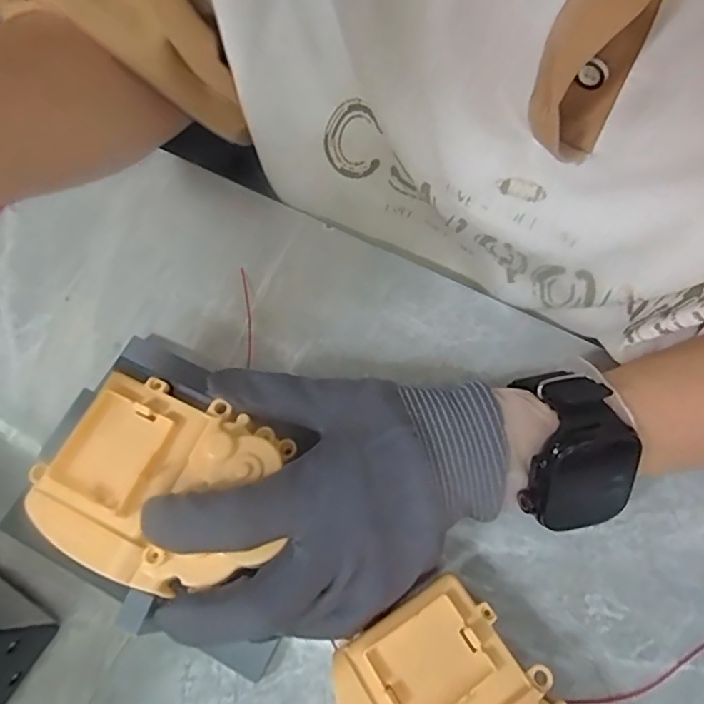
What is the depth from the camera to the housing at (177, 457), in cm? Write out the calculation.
Opposite edges: (64, 440), (281, 549)
Actual size across the line of sight ≈ 9.3 cm
Size in pixels = sqrt((281 - 64)^2 + (549 - 440)^2) = 243 px
Focal length ≈ 560 px
Distance from the camera = focal length * actual size / size in pixels = 560 * 9.3 / 243 = 21.4 cm
